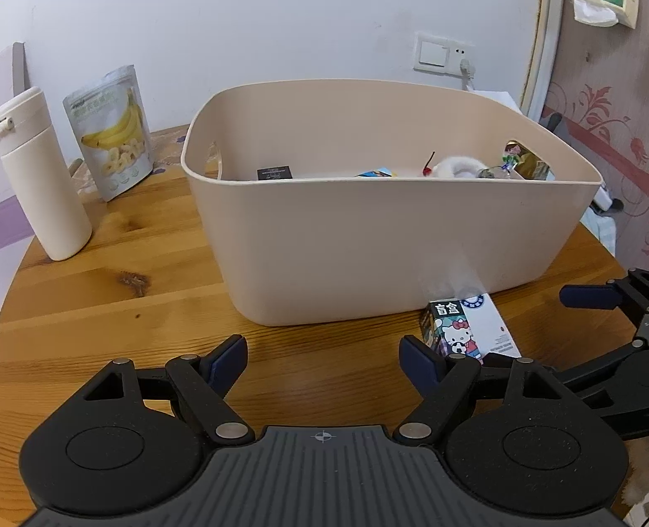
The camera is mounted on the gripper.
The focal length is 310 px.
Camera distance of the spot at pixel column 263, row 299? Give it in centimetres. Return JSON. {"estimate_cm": 17.2}
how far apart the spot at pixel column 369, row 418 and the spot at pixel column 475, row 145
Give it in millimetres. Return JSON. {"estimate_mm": 306}
